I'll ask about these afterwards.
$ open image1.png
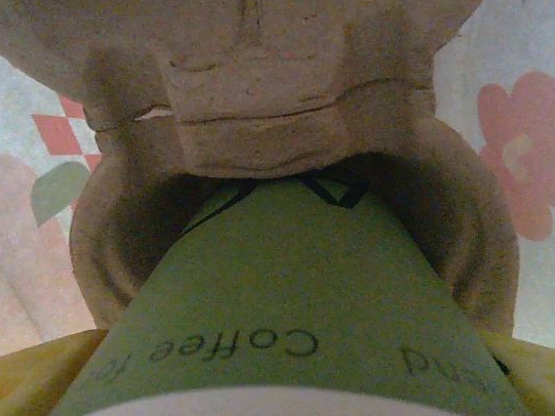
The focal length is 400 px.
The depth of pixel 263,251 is 7 centimeters.
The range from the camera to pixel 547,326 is 15 centimeters.
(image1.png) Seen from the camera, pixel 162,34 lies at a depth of 7 centimeters.
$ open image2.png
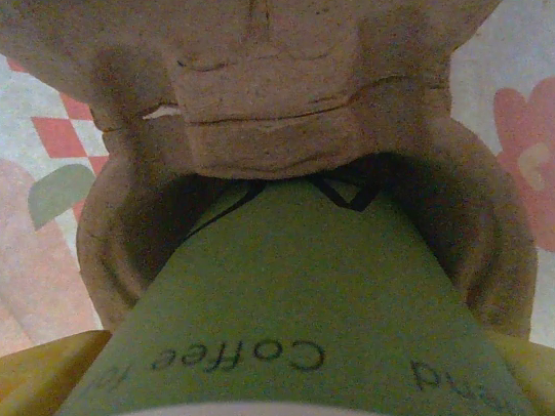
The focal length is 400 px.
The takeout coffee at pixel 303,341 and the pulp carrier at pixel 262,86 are 4 centimeters apart.
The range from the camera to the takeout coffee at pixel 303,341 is 5 centimeters.
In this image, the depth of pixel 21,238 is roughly 14 centimeters.
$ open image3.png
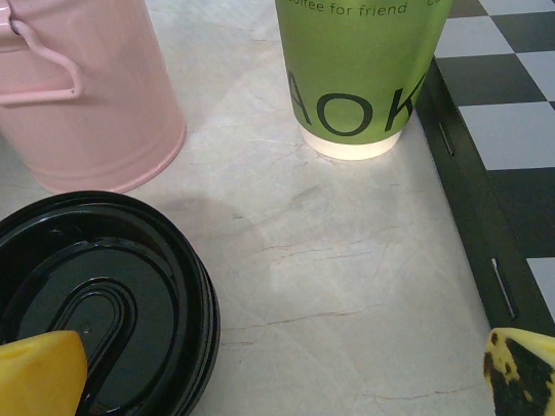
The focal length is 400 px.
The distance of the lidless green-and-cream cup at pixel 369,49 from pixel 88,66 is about 11 centimeters.
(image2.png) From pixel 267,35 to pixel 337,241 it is 4 centimeters.
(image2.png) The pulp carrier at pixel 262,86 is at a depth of 7 centimeters.
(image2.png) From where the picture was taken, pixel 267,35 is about 7 centimeters away.
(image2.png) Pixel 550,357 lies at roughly 7 centimeters from the camera.
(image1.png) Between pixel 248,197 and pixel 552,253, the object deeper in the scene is pixel 552,253.
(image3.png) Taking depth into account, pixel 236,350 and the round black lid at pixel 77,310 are 6 centimeters apart.
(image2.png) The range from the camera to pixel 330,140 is 8 centimeters.
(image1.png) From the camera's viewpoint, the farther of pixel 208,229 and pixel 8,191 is pixel 8,191.
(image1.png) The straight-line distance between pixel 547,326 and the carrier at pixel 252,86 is 15 centimeters.
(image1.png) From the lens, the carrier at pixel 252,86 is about 8 centimeters away.
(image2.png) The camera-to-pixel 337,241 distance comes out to 7 centimeters.
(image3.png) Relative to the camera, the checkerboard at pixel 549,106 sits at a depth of 18 centimeters.
